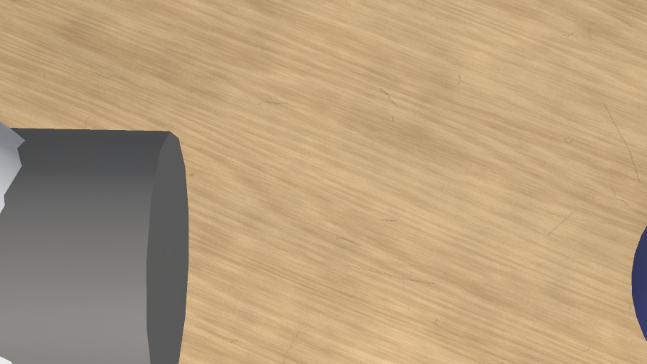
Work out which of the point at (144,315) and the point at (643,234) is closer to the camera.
point at (144,315)
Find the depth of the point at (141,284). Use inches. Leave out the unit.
9.8
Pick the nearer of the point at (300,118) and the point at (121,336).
point at (121,336)
